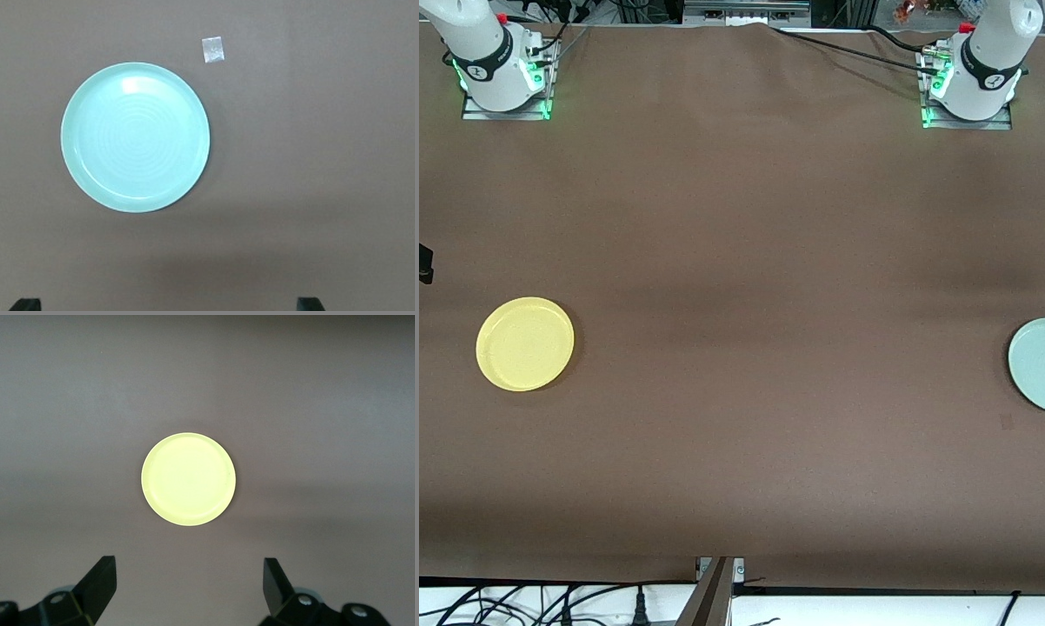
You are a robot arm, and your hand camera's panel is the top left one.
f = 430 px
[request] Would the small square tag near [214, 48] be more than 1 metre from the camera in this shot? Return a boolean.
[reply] false
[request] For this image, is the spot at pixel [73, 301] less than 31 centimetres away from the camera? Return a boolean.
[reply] false
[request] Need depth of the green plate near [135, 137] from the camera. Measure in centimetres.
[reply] 54.0 centimetres
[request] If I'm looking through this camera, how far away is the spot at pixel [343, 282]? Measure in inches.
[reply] 21.8 inches
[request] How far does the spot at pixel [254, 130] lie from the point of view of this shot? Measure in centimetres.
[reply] 53.9 centimetres
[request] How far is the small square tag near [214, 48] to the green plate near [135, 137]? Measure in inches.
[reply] 5.8 inches
